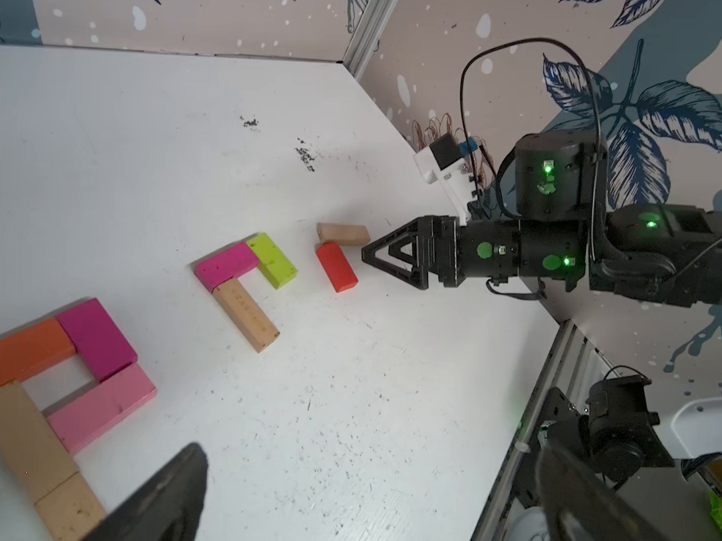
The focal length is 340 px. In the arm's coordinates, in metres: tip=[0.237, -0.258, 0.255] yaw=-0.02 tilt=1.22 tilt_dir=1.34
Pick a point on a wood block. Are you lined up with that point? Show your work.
Wood block: pixel (15, 358)
Going straight down, the gripper lands at: (214, 528)
Error right in the image: about -0.162 m
Error up in the image: about 0.086 m
Image right, in the arm's axes = (cos(yaw), sin(yaw)) = (cos(-0.02), sin(-0.02)) = (1.000, -0.020)
Image up, in the arm's axes = (-sin(yaw), cos(yaw)) = (0.020, 1.000)
Move = error right * image right + error up * image up = -0.162 * (1.000, -0.020) + 0.086 * (0.020, 1.000) = (-0.160, 0.089) m
Goal = tip + move = (0.237, -0.258) + (-0.160, 0.089) = (0.077, -0.169) m
Distance to move = sqrt((-0.160)^2 + 0.089^2) = 0.183 m
Lined up (within 0.02 m)? 0.183 >= 0.02, so no
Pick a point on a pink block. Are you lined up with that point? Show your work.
Pink block: pixel (89, 416)
Going straight down, the gripper lands at: (214, 528)
Error right in the image: about -0.105 m
Error up in the image: about 0.057 m
Image right, in the arm's axes = (cos(yaw), sin(yaw)) = (cos(-0.02), sin(-0.02)) = (1.000, -0.020)
Image up, in the arm's axes = (-sin(yaw), cos(yaw)) = (0.020, 1.000)
Move = error right * image right + error up * image up = -0.105 * (1.000, -0.020) + 0.057 * (0.020, 1.000) = (-0.104, 0.059) m
Goal = tip + move = (0.237, -0.258) + (-0.104, 0.059) = (0.133, -0.199) m
Distance to move = sqrt((-0.104)^2 + 0.059^2) = 0.120 m
Lined up (within 0.02 m)? 0.120 >= 0.02, so no
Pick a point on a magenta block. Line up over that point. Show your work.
Magenta block: pixel (236, 262)
Going straight down, the gripper lands at: (214, 528)
Error right in the image: about -0.041 m (measured in the arm's xy plane; from this camera angle, the point appears right of the landing spot)
Error up in the image: about 0.216 m
Image right, in the arm's axes = (cos(yaw), sin(yaw)) = (cos(-0.02), sin(-0.02)) = (1.000, -0.020)
Image up, in the arm's axes = (-sin(yaw), cos(yaw)) = (0.020, 1.000)
Move = error right * image right + error up * image up = -0.041 * (1.000, -0.020) + 0.216 * (0.020, 1.000) = (-0.037, 0.217) m
Goal = tip + move = (0.237, -0.258) + (-0.037, 0.217) = (0.200, -0.041) m
Distance to move = sqrt((-0.037)^2 + 0.217^2) = 0.220 m
Already lined up (within 0.02 m)? 0.220 >= 0.02, so no
